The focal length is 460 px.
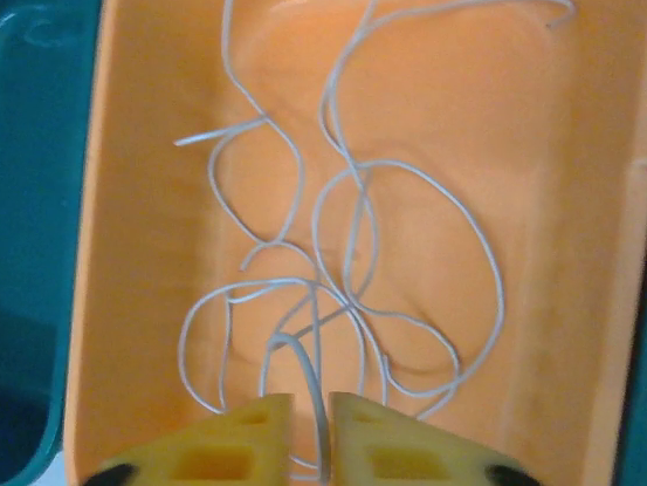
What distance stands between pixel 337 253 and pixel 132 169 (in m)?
0.086

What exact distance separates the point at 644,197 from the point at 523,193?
0.065m

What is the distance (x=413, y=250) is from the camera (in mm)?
180

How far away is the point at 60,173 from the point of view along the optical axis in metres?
0.244

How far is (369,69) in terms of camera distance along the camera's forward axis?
0.612ft

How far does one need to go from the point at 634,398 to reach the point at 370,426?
0.066 m

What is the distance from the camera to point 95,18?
0.516 ft

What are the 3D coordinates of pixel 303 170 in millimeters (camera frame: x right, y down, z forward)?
(-8, -30, 194)

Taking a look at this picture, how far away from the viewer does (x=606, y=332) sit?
104mm

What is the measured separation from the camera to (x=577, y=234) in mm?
135

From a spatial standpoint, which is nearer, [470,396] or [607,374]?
[607,374]

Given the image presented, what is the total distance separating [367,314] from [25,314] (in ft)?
0.653

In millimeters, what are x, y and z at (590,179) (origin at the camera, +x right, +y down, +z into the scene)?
(74, -17, 130)

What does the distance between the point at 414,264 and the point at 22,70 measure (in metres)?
0.243

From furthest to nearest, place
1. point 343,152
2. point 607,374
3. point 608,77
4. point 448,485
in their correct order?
point 343,152 → point 608,77 → point 607,374 → point 448,485

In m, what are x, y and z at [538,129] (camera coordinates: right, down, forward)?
(0.076, -0.040, 0.165)

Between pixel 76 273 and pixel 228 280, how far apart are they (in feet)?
0.215

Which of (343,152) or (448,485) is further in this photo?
(343,152)

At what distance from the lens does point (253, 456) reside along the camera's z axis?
6.6 centimetres

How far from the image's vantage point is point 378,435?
0.073 meters

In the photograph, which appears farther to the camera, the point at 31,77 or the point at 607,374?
the point at 31,77

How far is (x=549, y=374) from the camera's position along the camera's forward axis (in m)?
0.144

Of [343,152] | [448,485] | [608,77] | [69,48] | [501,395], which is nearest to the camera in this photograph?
[448,485]
